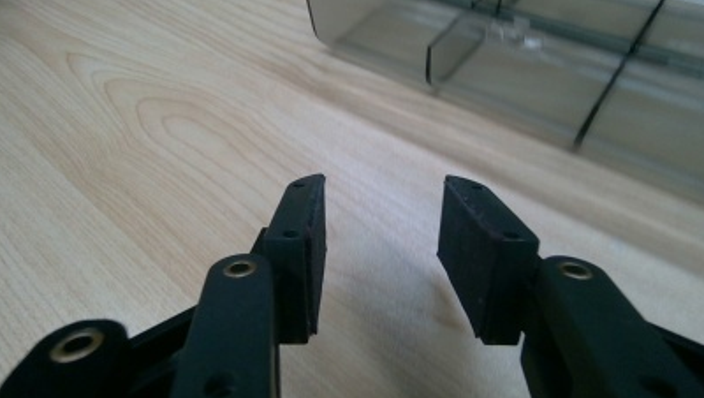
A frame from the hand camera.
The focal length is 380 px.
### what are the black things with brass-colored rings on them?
gripper fingers

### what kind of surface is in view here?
a light wood-grain surface

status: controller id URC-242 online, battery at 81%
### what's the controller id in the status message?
the controller id is URC-242.

### Looking at this photo, what's the depth of the wooden tabletop seen at (x=155, y=141)? Give it in centimeters. Round it. Return JSON.
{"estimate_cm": 16}

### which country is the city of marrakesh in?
morocco

### Estimate the distance between the camera and the spot at pixel (x=173, y=155). Give it in centimeters. Round it. Return JSON.
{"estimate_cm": 16}

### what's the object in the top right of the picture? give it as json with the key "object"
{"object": "clear plastic divided box"}

